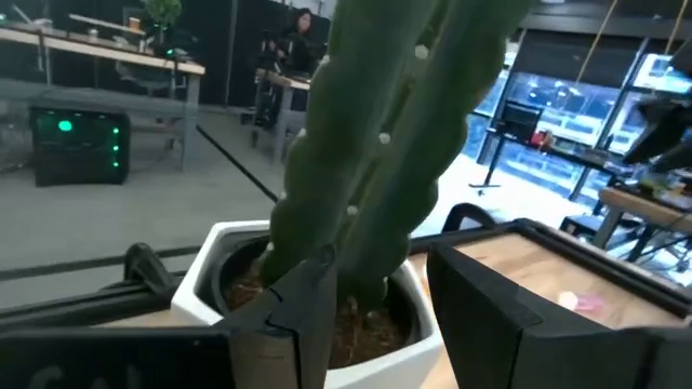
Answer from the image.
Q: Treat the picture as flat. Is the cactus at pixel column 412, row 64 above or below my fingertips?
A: Above.
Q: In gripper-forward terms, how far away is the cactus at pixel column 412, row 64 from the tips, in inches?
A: 1.1 in.
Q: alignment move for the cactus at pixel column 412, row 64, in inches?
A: 0.4 in to the right, 2.3 in up.
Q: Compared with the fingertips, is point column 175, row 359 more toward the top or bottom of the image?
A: Bottom.
